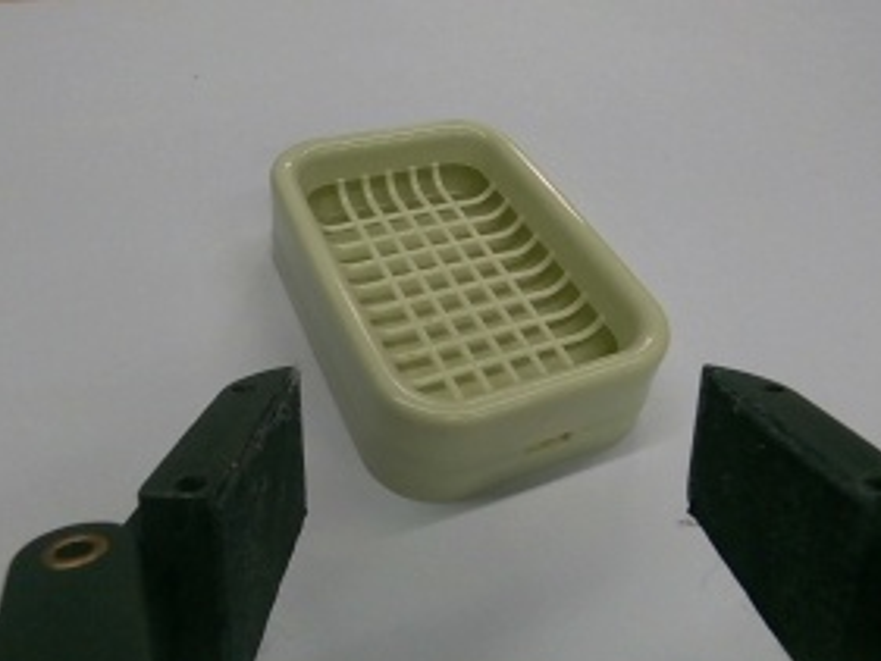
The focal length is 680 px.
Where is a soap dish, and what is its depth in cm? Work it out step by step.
Location: (484, 321)
Opposite edges: (319, 354), (594, 232)
Size in pixels = sqrt((594 - 319)**2 + (354 - 232)**2) = 301 px
Real size ~ 8.9 cm
Depth = focal length * real size / size in pixels = 680 * 8.9 / 301 = 20.1 cm
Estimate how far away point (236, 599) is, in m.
0.074
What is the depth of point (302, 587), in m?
0.158
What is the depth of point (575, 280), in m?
0.204
